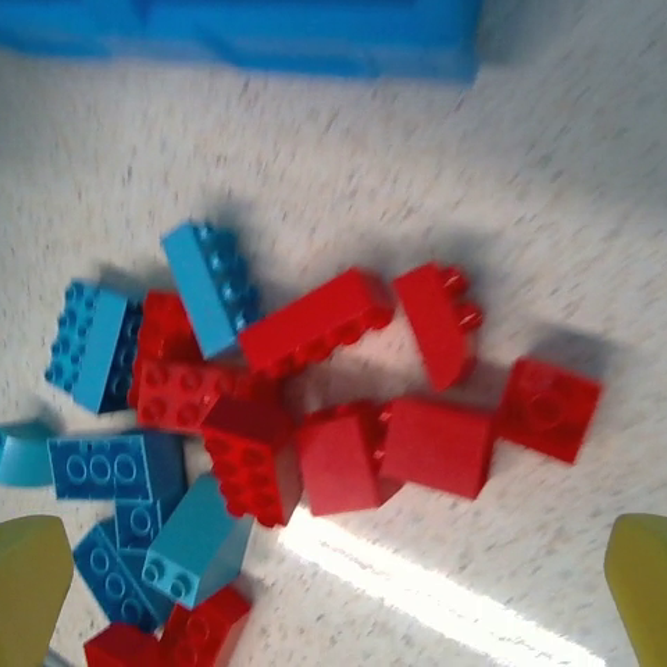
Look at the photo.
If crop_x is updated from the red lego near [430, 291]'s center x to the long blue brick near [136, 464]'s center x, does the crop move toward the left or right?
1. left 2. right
1. left
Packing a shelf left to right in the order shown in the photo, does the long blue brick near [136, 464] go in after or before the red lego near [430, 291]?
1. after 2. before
2. before
